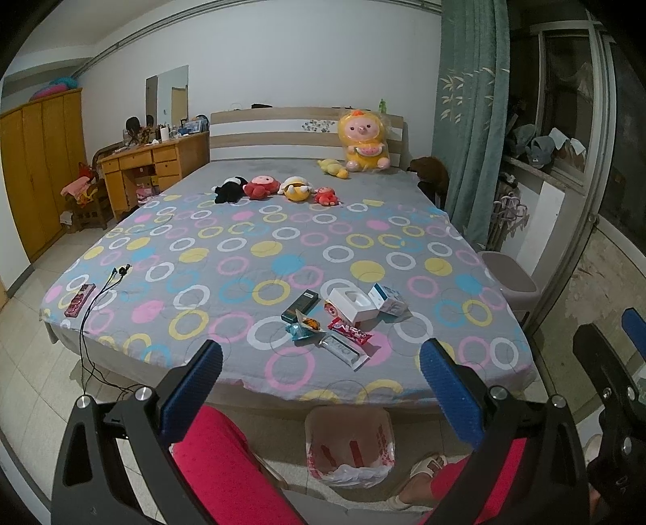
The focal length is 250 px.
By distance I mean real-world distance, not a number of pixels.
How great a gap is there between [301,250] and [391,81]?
6.204 ft

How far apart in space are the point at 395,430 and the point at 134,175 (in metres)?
2.928

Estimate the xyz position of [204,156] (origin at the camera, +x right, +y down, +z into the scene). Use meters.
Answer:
(-1.121, -1.122, 2.049)

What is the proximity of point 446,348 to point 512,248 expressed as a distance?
111.9 centimetres

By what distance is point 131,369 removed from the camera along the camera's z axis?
501 millimetres

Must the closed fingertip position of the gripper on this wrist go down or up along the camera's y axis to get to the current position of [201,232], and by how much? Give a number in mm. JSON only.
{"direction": "up", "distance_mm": 198}

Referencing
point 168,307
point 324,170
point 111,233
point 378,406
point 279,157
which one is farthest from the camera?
point 279,157

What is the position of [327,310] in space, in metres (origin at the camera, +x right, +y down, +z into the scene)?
(0.019, 0.100, 0.624)

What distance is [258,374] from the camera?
46.5 centimetres

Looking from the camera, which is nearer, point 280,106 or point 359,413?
point 359,413

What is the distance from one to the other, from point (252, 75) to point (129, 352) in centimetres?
232.5

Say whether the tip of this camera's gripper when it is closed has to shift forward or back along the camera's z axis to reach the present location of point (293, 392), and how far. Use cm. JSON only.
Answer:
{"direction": "forward", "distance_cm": 31.7}

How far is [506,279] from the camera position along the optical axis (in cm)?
76.3

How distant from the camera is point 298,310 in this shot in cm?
56.7

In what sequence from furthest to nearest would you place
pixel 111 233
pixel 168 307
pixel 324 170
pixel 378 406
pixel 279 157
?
pixel 279 157 → pixel 324 170 → pixel 111 233 → pixel 168 307 → pixel 378 406

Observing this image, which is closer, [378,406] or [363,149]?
[378,406]

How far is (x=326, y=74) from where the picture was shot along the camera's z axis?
165.7cm

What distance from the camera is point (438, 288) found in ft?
2.319

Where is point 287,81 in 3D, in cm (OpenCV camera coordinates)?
(-28.5, -167.6, 171.5)

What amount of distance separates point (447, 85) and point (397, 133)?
0.657 m

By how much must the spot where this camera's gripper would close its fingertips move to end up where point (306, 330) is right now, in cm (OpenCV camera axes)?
(-3.0, 9.7, 40.5)

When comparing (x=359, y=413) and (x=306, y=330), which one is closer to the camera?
(x=306, y=330)

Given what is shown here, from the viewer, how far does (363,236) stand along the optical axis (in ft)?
3.128

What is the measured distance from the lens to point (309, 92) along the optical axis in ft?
5.807

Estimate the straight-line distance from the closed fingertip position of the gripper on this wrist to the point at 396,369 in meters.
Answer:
0.426

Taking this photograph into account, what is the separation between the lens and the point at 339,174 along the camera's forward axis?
5.349ft

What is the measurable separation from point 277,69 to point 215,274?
6.649ft
